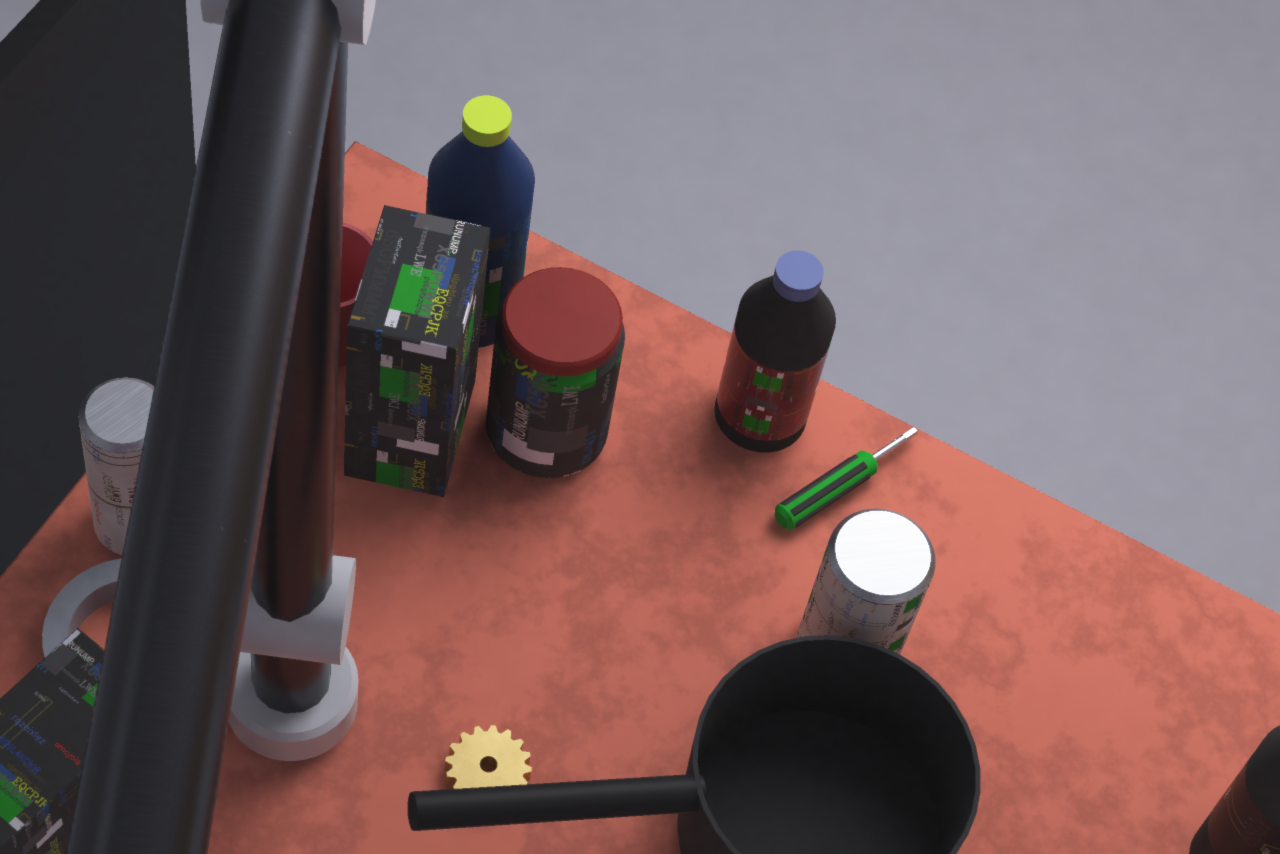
Along the camera's viewing axis, the can @ (871, 579) is 1.54 m out.
The camera is separated from the bottle @ (776, 356) by 1.63 m.
From where the picture was taken, the box @ (413, 349) is about 1.54 m away.
From the lens, point (87, 159) is about 1.80 m away.
The pot @ (782, 764) is at a depth of 1.60 m.
Between the box @ (413, 349) and the bottle @ (776, 356), the distance is 0.24 m.
The distance between the lens and point (499, 377) is 1.63 m.
